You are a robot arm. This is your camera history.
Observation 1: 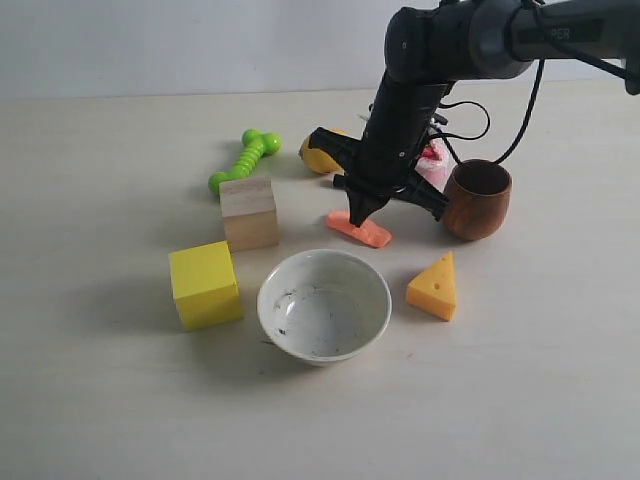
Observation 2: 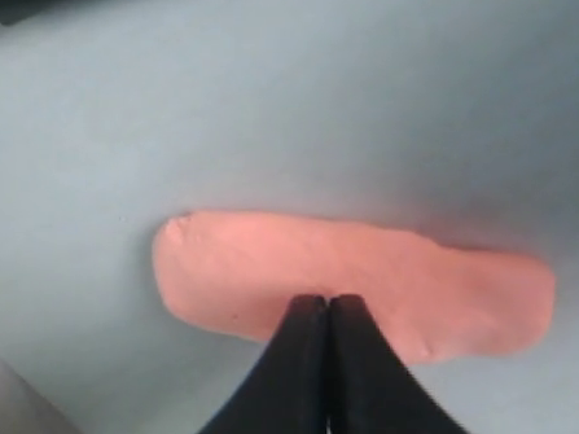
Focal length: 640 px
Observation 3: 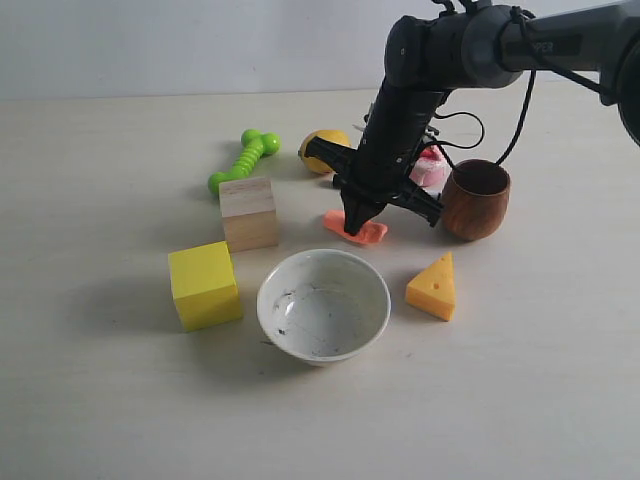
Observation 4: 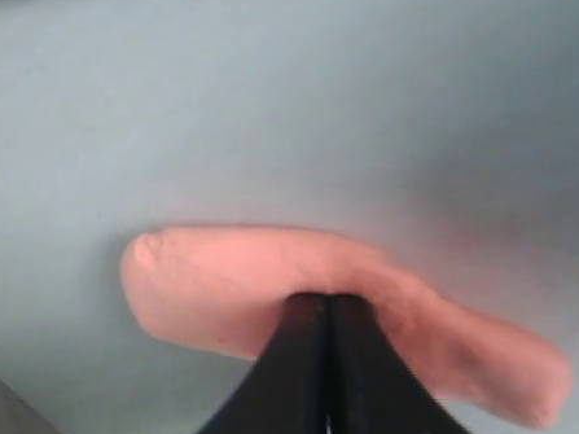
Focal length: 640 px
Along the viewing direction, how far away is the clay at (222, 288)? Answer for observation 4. Approx. 105 millimeters.
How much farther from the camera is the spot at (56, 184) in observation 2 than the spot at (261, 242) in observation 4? 49 millimeters.
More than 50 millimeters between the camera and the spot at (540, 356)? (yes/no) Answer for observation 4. Yes.
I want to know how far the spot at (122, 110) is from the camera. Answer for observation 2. Approx. 138 millimeters.
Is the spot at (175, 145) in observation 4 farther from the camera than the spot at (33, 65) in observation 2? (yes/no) No.
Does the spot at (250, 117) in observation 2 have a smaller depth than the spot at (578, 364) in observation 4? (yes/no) No.
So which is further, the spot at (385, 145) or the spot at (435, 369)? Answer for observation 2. The spot at (435, 369).
